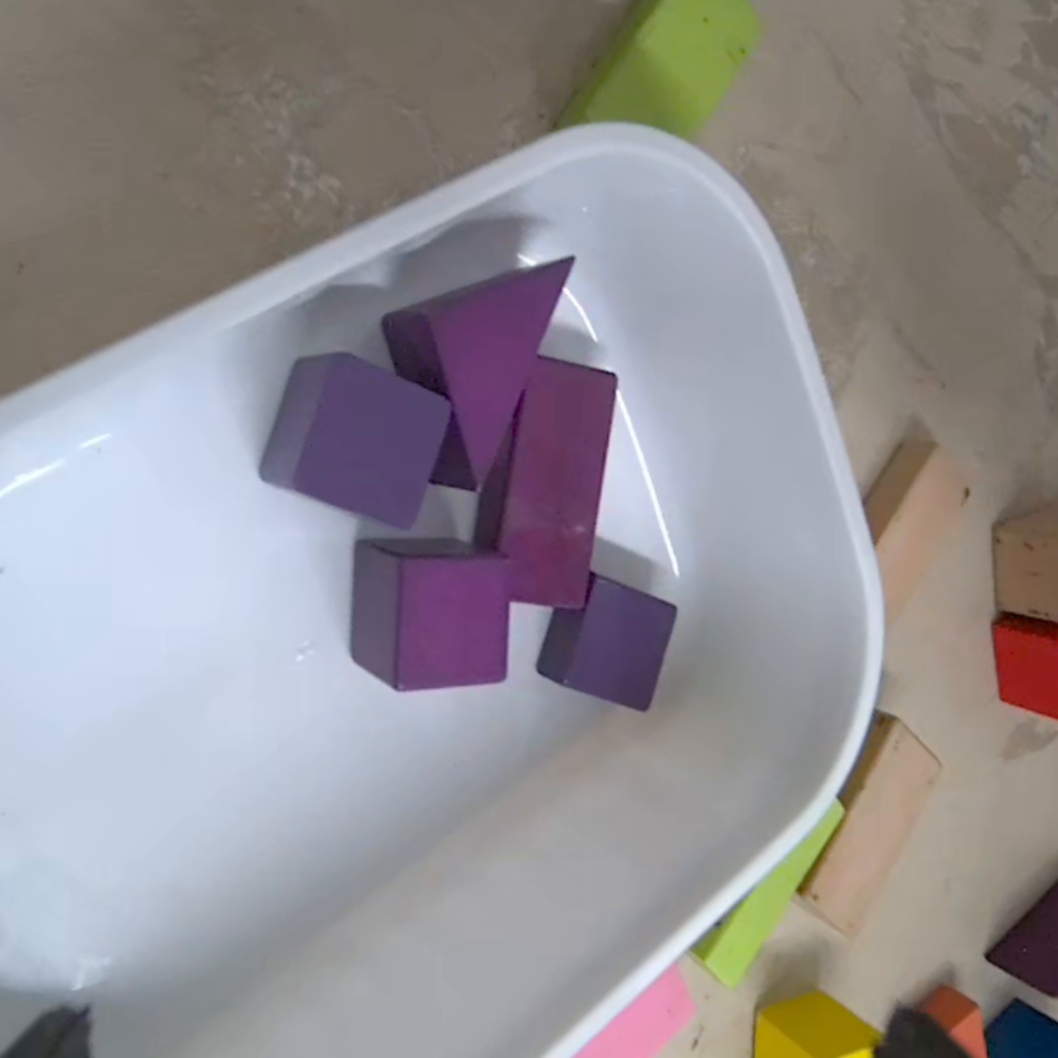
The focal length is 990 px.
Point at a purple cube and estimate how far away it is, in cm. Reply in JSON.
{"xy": [600, 656], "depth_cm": 26.3}
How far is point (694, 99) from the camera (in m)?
0.260
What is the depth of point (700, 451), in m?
0.263
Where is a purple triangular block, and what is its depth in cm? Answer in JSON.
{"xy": [463, 344], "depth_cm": 21.9}
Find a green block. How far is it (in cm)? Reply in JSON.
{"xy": [688, 36], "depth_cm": 25.9}
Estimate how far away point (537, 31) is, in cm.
25.3
